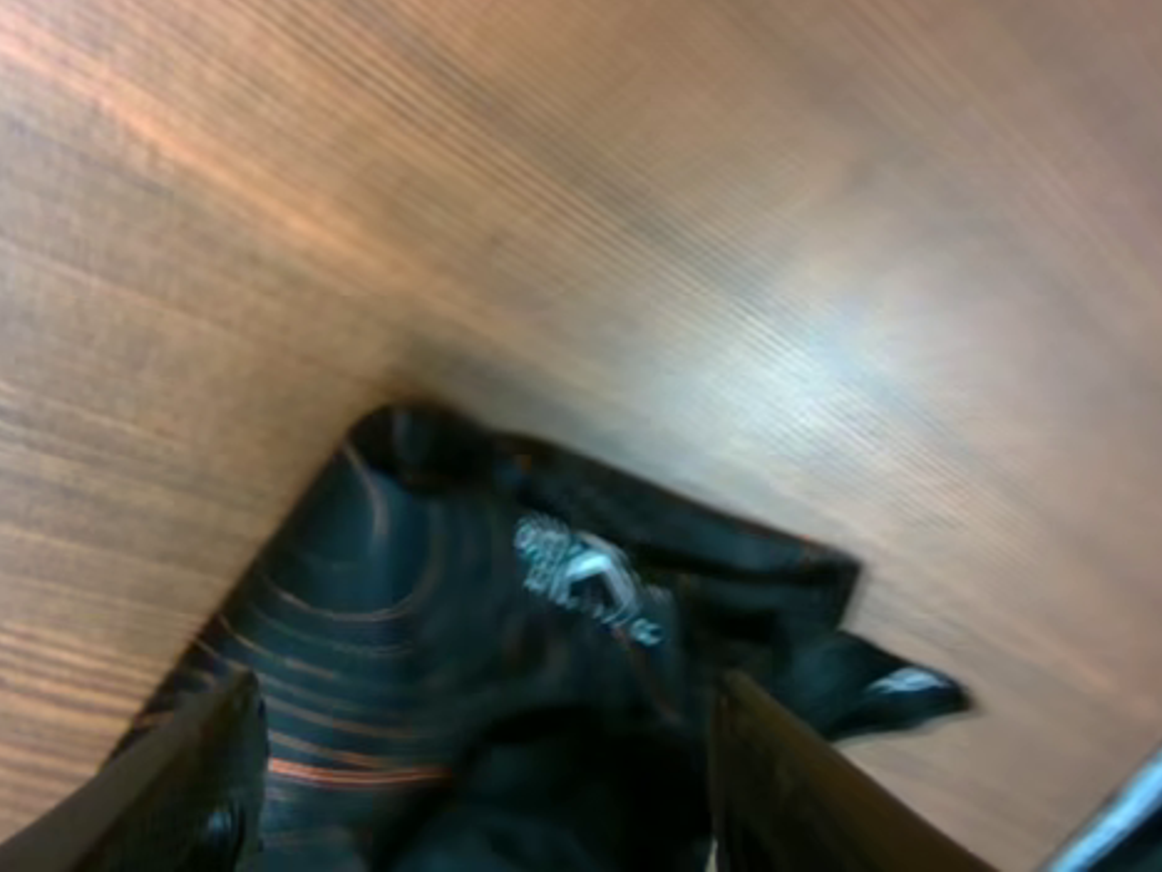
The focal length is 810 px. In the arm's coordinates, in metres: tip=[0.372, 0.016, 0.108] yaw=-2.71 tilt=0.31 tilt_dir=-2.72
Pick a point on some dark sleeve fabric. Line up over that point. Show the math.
Dark sleeve fabric: pixel (487, 614)
Where the gripper would land: (340, 350)
Error right in the picture ≈ 0.038 m
Error up in the picture ≈ -0.088 m
Picture right, in the arm's axes = (cos(yaw), sin(yaw)) = (cos(-2.71), sin(-2.71)) = (-0.908, -0.418)
Picture up, in the arm's axes = (-sin(yaw), cos(yaw)) = (0.418, -0.908)
Move = error right × picture right + error up × picture up = 0.038 × (-0.908, -0.418) + (-0.088) × (0.418, -0.908) = (-0.071, 0.064) m
New position = tip + move = (0.372, 0.016) + (-0.071, 0.064) = (0.301, 0.080) m
Distance to move = √((-0.071)² + 0.064²) = 0.096 m
Lined up to begin with (within 0.02 m)? 0.096 ≥ 0.02, so no
